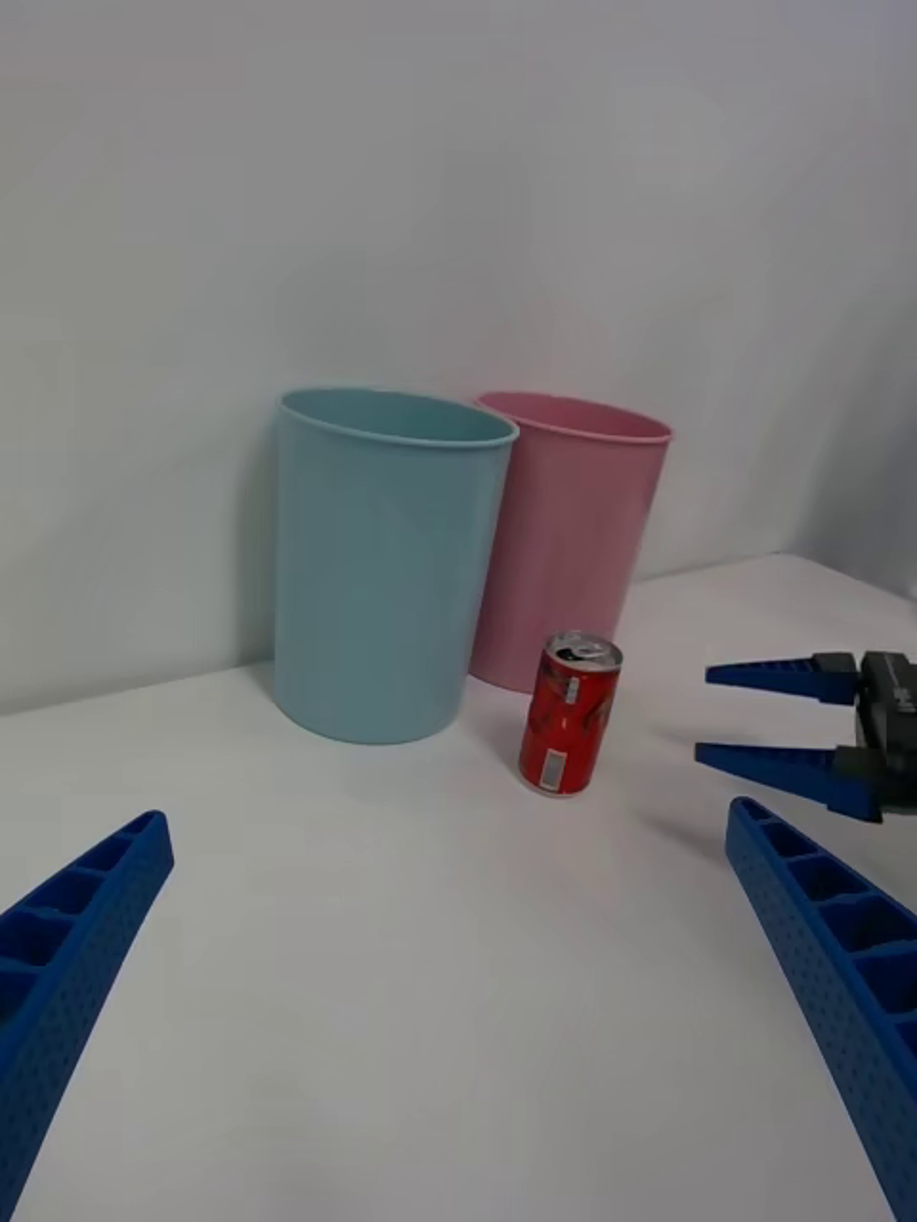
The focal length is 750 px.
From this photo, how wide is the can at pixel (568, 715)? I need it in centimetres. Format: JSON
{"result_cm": 5.0}

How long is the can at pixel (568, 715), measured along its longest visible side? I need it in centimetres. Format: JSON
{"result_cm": 10.7}

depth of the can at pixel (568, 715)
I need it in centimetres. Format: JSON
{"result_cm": 47.3}

